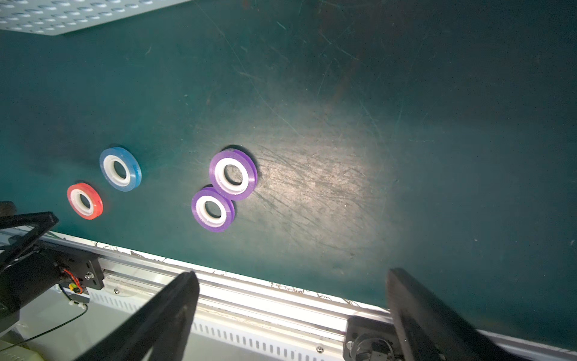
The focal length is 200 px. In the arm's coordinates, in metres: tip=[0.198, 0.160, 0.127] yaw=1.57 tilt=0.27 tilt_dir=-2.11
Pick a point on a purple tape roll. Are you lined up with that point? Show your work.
Purple tape roll: pixel (231, 157)
Going straight down, the gripper lands at: (316, 187)
Offset right in the image ≈ -0.088 m
Offset up in the image ≈ 0.026 m
Image right, in the arm's axes = (cos(yaw), sin(yaw)) = (cos(1.57), sin(1.57)) = (0.001, 1.000)
Image up, in the arm's axes = (-sin(yaw), cos(yaw)) = (-1.000, 0.001)
Move = offset right × image right + offset up × image up = -0.088 × (0.001, 1.000) + 0.026 × (-1.000, 0.001) = (-0.026, -0.088) m
Target = tip + move = (0.198, 0.160) + (-0.026, -0.088) = (0.172, 0.072) m
Length of the move = √((-0.026)² + (-0.088)²) = 0.092 m
Lined up (within 0.02 m)? 0.092 ≥ 0.02, so no
